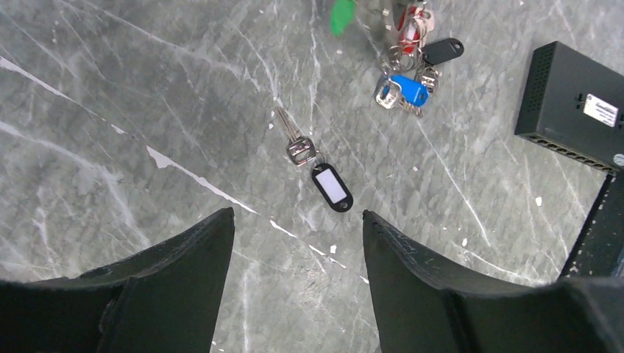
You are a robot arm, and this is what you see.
Is the single key @ column 324, row 173 left or right of the gripper, and by how much?
Right 1.6 centimeters
What lateral offset do the fingertips have to make up to be aligned with the keys @ column 405, row 88?
Right 9.4 centimeters
how far is the keys @ column 405, row 88 in front of gripper along the direction its pointing
17.8 centimeters
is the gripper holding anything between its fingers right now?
No, there is nothing between the fingers.
For this image, determine the depth of the single key @ column 324, row 173.
27.8 centimeters
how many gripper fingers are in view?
Two fingers.
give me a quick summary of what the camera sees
A black gripper is over a grey marble-patterned surface with a key on a black tag, a cluster of keys with colourful tags, and a black box with a white label off to the right.
